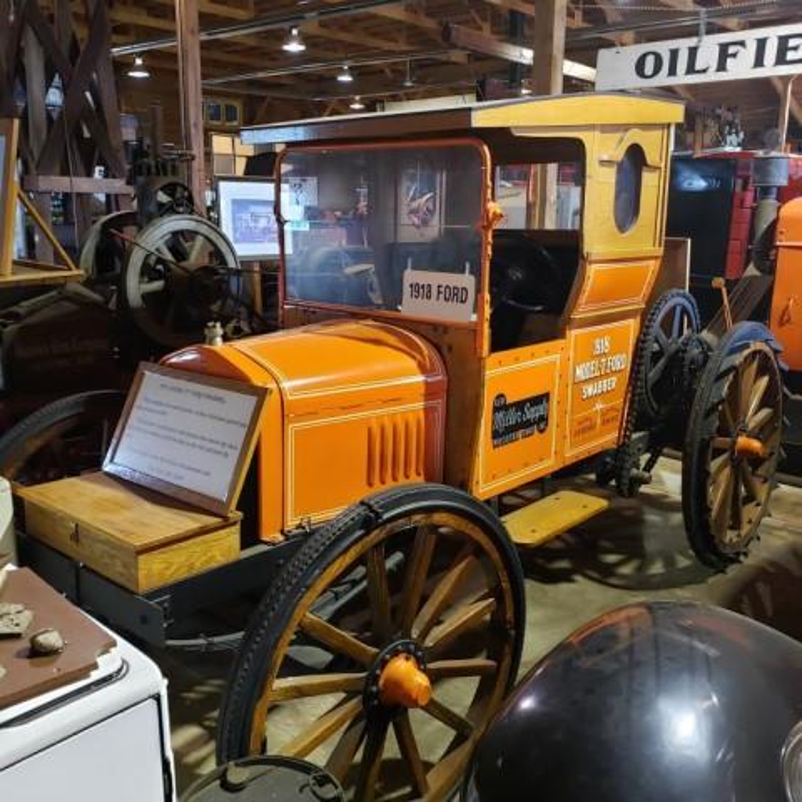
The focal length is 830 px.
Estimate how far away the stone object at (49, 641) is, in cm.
132.9
